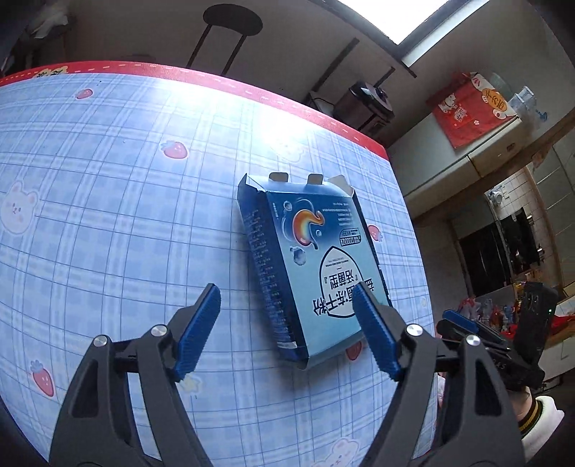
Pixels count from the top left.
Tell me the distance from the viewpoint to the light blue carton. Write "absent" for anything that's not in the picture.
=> 17.4cm
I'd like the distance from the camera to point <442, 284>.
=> 189.2cm
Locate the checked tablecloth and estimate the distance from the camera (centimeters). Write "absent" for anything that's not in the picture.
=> <107, 215>, 13.5cm
